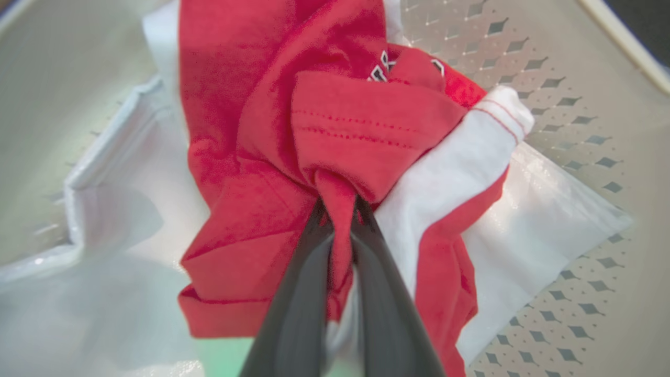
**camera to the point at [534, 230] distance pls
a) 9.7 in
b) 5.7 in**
b) 5.7 in

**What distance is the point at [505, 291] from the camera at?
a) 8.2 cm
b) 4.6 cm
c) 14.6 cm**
c) 14.6 cm

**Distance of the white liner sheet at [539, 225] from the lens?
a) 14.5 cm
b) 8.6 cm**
a) 14.5 cm

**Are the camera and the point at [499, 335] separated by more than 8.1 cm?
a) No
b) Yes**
b) Yes

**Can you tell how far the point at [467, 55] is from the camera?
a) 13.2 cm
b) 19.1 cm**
a) 13.2 cm

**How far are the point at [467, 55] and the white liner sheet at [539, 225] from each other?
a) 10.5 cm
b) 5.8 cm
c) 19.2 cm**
a) 10.5 cm

